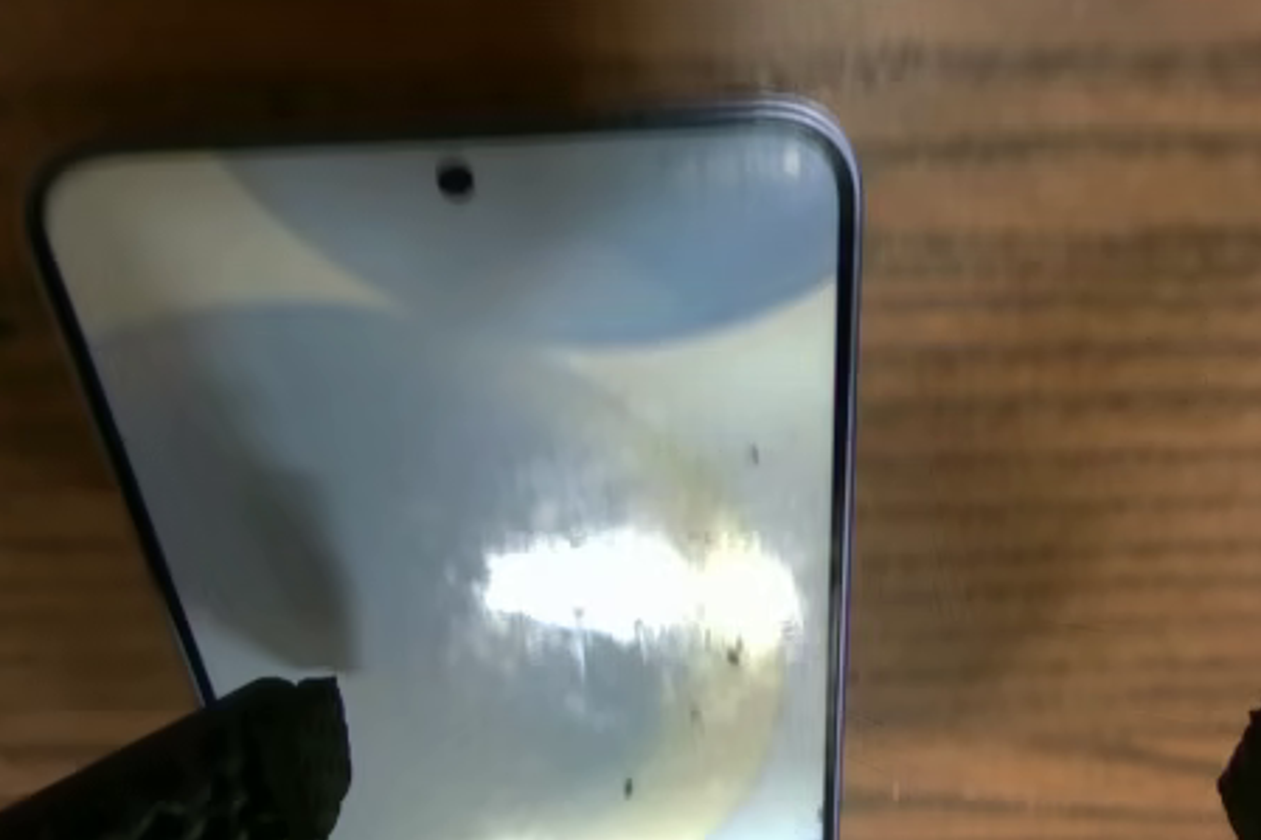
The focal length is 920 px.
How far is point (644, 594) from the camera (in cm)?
11.1
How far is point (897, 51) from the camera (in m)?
0.093
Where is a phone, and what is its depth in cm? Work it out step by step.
Location: (464, 349)
Edge pixels: (130, 507), (846, 507)
Size in pixels = 846 − 130 = 716 px
Real size ≈ 7.9 cm
Depth = focal length × real size ÷ size in pixels = 920 × 7.9 ÷ 716 = 10.2 cm
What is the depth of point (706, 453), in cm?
10.3
